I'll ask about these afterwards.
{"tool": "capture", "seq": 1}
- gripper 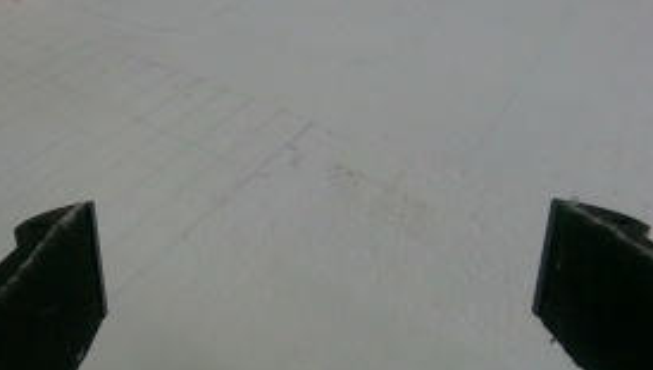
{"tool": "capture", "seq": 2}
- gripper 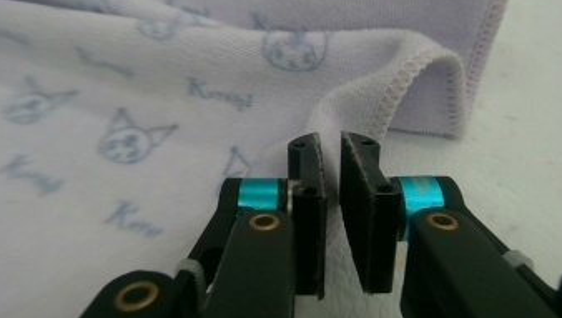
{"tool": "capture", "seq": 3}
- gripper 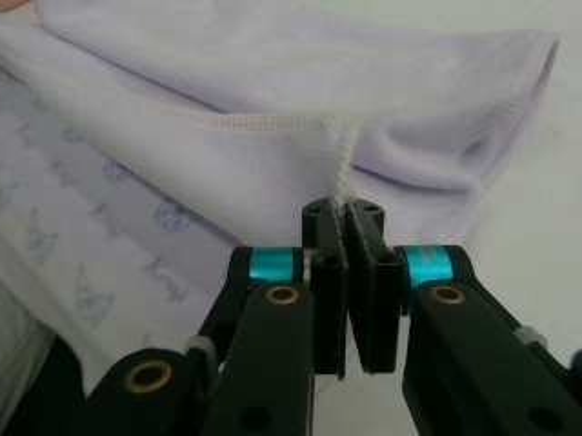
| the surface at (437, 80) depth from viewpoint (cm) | 21 |
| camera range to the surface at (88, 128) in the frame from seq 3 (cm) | 19 |
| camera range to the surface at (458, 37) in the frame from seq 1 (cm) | 34 |
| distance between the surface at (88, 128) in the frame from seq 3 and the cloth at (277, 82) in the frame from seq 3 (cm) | 10 |
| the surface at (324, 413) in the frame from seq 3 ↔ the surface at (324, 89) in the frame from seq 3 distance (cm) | 16 |
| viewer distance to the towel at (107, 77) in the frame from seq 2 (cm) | 15 |
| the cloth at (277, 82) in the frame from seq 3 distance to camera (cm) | 22 |
